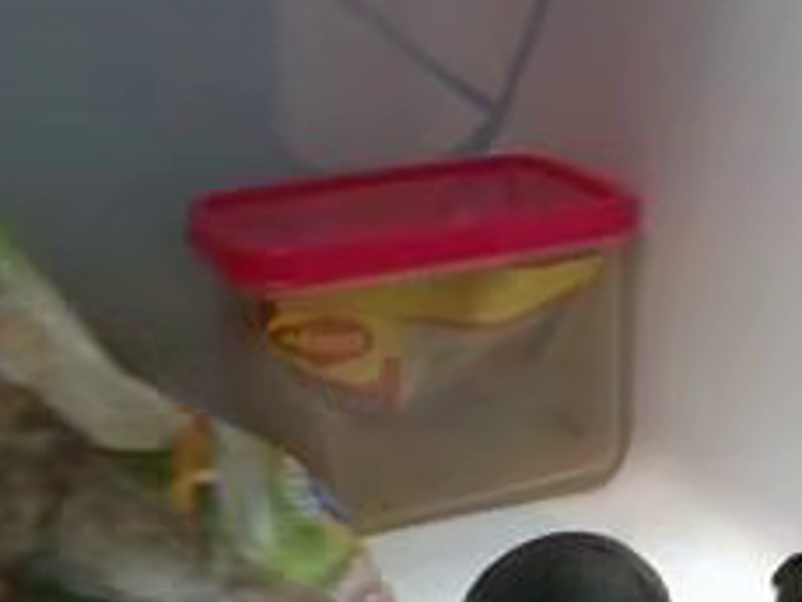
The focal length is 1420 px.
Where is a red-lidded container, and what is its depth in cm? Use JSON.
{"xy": [432, 327], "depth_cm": 33.0}
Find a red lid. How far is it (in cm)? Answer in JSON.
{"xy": [502, 208], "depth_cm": 33.5}
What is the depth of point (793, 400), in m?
0.286
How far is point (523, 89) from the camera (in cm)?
36.8
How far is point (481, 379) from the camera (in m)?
0.338
